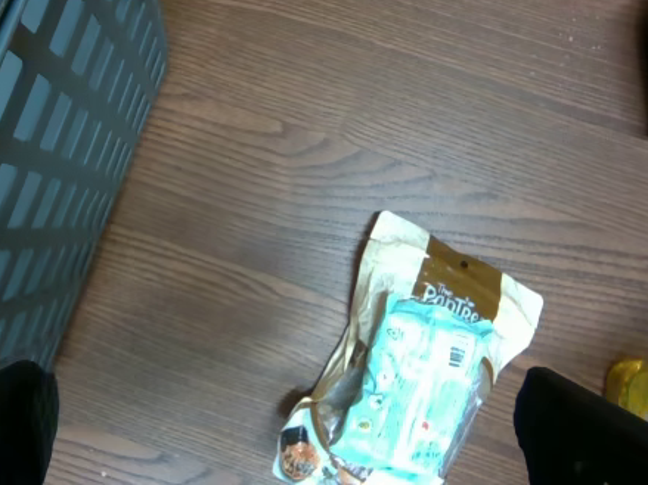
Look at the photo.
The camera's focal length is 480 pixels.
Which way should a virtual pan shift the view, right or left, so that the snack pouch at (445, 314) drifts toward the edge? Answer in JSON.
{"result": "left"}
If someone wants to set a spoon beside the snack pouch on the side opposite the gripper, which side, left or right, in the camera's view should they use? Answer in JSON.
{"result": "right"}
